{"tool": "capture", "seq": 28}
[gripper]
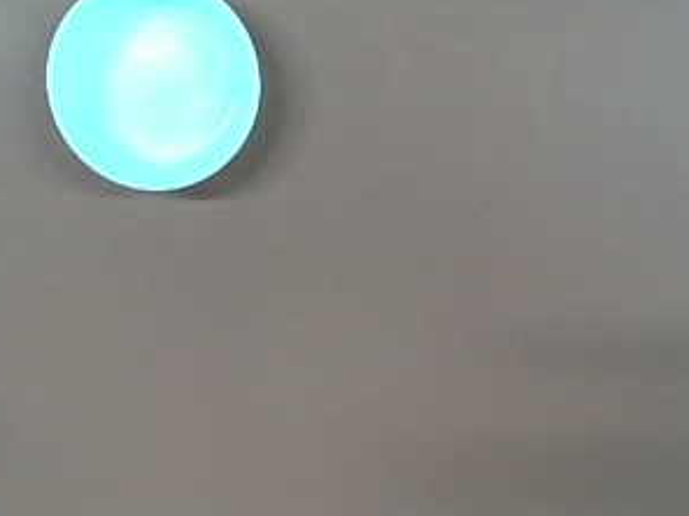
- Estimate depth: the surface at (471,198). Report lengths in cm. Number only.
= 56.8
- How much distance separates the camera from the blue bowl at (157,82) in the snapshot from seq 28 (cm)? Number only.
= 54.7
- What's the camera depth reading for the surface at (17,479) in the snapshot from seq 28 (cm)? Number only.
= 58.3
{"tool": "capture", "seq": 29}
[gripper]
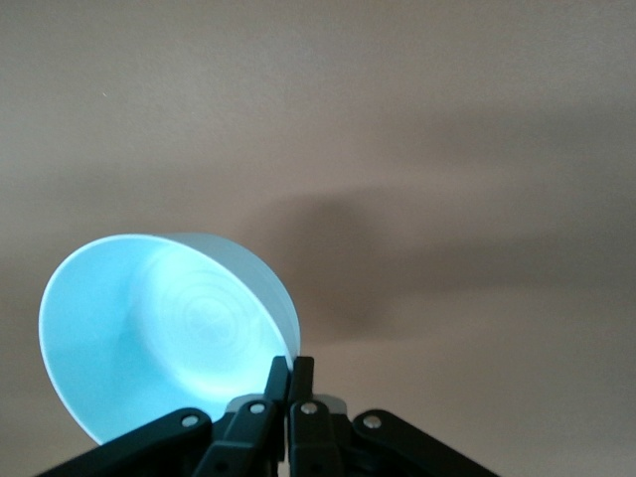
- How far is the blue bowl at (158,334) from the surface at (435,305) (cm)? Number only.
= 19.5
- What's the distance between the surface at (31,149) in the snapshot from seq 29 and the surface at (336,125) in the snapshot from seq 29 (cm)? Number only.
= 24.0
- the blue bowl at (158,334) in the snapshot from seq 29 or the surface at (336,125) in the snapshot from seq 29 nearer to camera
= blue bowl at (158,334) in the snapshot from seq 29
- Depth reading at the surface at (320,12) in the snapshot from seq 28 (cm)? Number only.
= 55.1
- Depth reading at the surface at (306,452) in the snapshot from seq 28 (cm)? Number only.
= 58.6
